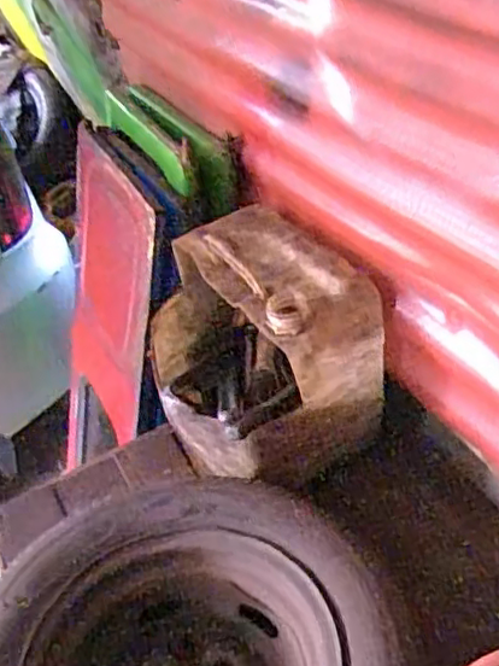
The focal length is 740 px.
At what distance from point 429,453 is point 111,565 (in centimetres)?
43.5

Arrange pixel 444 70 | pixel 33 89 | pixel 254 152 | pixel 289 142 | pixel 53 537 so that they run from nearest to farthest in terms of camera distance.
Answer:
pixel 444 70, pixel 53 537, pixel 289 142, pixel 254 152, pixel 33 89

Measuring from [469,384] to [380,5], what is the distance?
0.440m

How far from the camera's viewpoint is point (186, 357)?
42.69 inches

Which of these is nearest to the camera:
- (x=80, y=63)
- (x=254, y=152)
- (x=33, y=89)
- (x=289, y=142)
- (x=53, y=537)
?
(x=53, y=537)

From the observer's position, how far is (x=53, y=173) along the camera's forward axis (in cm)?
249.7

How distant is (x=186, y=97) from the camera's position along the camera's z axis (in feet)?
3.919

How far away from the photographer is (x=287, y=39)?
842 millimetres

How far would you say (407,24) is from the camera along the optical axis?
688 millimetres

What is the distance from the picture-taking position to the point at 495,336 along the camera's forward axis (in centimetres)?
82.8

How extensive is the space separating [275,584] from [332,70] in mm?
584

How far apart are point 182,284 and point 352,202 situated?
26.9 cm

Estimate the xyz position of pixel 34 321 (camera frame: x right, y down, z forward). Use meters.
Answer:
(-0.463, -0.024, 1.612)

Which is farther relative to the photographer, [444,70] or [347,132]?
[347,132]

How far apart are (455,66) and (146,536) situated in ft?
2.011

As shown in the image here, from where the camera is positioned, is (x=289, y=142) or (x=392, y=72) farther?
(x=289, y=142)

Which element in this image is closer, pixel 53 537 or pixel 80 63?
pixel 53 537

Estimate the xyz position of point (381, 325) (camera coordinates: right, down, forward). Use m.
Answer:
(0.167, -0.009, 0.934)

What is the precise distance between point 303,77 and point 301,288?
247mm

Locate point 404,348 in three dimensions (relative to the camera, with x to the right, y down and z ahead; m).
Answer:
(0.199, 0.020, 0.950)

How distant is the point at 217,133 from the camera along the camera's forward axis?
45.44 inches

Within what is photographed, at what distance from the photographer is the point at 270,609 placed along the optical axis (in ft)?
2.838

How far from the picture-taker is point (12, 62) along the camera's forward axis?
2554 millimetres
